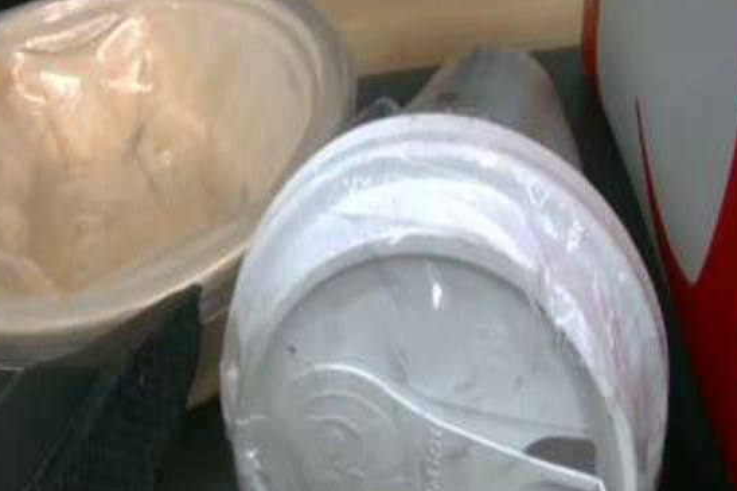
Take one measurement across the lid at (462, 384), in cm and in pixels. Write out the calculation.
Physical span ≈ 8.0 cm
Edge pixels: (222, 384), (666, 384)
Apparent span = 666 - 222 = 444 px
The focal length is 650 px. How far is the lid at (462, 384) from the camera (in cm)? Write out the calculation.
Distance from the camera = focal length * physical span / apparent span = 650 * 8.0 / 444 = 11.7 cm
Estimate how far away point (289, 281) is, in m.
0.11
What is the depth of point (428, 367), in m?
0.11
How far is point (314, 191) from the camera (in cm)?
11.1
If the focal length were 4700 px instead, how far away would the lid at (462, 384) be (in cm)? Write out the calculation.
Distance from the camera = focal length * physical span / apparent span = 4700 * 8.0 / 444 = 84.7 cm
